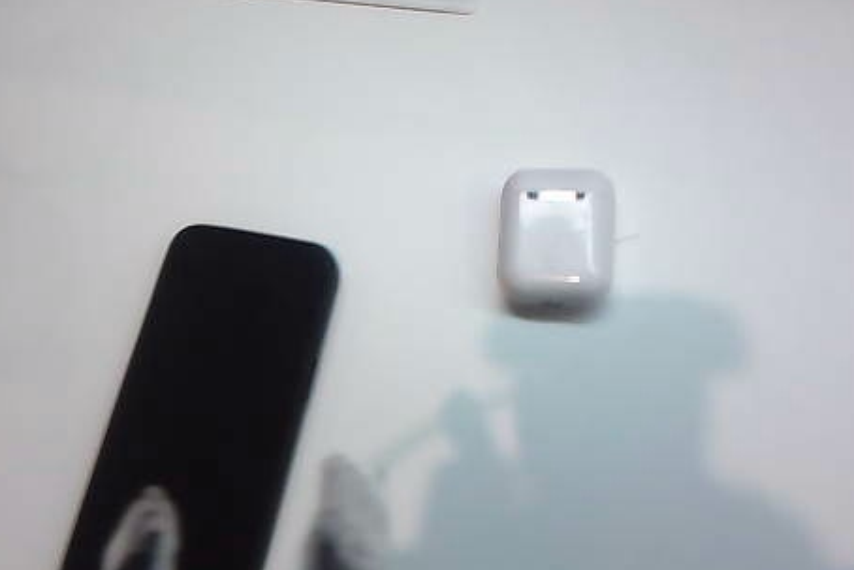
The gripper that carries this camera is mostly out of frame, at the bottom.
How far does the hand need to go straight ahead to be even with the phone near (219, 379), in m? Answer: about 0.206 metres
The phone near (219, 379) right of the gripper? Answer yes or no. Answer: no
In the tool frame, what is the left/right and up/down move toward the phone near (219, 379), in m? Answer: 0.037 metres to the left; 0.163 metres down
